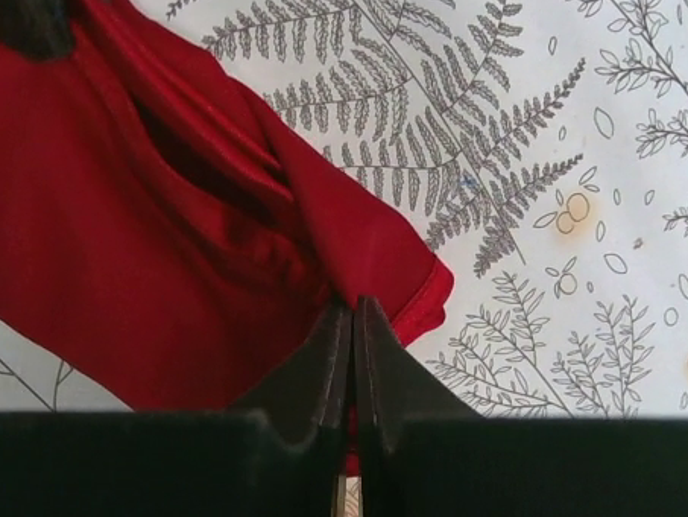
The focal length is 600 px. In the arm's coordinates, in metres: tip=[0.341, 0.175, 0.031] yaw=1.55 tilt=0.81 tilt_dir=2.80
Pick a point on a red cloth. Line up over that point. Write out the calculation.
Red cloth: pixel (110, 193)
Where the gripper would land: (335, 297)
Error right in the picture ≈ -0.057 m
Error up in the picture ≈ 0.030 m
Picture right, in the arm's axes = (cos(yaw), sin(yaw)) = (cos(1.55), sin(1.55)) = (0.021, 1.000)
Picture up, in the arm's axes = (-sin(yaw), cos(yaw)) = (-1.000, 0.021)
Move = error right · picture right + error up · picture up = -0.057 · (0.021, 1.000) + 0.030 · (-1.000, 0.021) = (-0.031, -0.056) m
Goal = tip + move = (0.341, 0.175) + (-0.031, -0.056) = (0.310, 0.119) m
Length of the move = √((-0.031)² + (-0.056)²) = 0.064 m
Lined up already (within 0.02 m)? 0.064 ≥ 0.02, so no
